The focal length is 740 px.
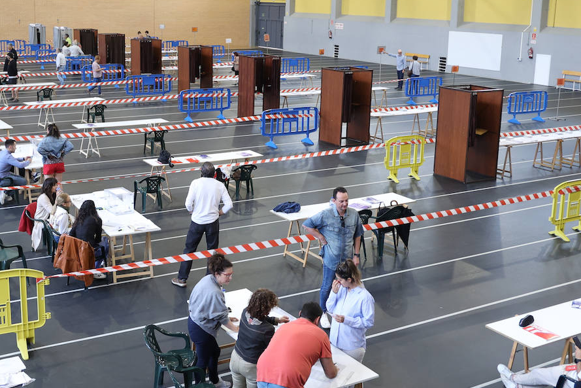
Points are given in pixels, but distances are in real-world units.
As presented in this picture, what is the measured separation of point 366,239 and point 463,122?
194 inches

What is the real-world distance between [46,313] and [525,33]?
93.3 ft

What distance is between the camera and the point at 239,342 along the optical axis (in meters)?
6.36

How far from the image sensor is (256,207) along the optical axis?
1376cm

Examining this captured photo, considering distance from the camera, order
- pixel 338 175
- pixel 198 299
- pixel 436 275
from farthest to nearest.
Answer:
pixel 338 175 > pixel 436 275 > pixel 198 299

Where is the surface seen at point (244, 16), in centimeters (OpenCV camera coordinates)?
(-315, -1204, 4978)

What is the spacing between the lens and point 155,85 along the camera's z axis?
96.0 ft

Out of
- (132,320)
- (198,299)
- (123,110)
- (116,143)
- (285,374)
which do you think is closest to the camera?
(285,374)

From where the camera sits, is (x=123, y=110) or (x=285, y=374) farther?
(x=123, y=110)

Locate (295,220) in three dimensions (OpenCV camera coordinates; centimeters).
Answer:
(7, 41, 1143)

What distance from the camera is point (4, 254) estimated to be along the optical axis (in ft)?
32.1

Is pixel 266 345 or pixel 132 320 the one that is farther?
pixel 132 320

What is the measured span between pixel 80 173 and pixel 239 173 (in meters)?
4.07

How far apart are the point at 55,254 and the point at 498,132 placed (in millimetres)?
10119

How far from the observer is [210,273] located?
22.8 feet

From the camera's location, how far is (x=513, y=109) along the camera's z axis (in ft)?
76.7

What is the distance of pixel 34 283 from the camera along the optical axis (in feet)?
31.9

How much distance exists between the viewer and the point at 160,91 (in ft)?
96.4

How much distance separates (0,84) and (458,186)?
19.6 metres

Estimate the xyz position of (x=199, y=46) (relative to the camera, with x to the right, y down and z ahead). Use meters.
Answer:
(-3.46, -5.59, 27.86)

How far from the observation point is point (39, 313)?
784cm

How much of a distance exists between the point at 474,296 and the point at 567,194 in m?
3.58

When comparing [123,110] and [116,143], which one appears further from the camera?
[123,110]
